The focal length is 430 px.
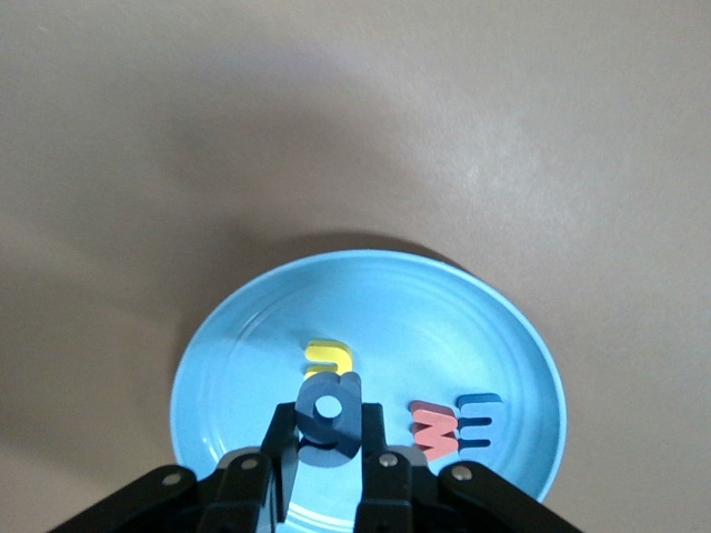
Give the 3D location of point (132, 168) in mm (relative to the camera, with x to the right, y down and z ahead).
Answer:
(-107, -48, 203)

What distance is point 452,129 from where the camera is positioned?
195mm

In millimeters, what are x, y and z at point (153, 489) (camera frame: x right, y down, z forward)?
(-50, 54, 104)

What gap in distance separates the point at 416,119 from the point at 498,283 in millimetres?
90

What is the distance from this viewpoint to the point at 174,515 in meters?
0.10

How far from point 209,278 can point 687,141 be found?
0.23m

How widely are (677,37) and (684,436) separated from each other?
0.21 m

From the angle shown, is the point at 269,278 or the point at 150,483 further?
the point at 269,278

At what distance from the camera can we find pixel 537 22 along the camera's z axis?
0.18m

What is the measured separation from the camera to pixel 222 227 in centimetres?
21.0

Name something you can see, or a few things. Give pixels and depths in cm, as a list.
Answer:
- yellow letter (330, 355): 21.7 cm
- red letter (433, 429): 22.8 cm
- blue plate (246, 334): 21.6 cm
- blue letter (478, 420): 23.1 cm

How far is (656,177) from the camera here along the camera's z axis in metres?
0.20

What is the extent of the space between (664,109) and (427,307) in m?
0.14

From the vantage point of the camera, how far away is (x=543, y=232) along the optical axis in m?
0.21

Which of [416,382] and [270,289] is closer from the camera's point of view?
[270,289]

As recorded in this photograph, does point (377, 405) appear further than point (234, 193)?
No

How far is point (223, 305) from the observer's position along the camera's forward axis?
0.20m

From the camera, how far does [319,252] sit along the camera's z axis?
0.21m
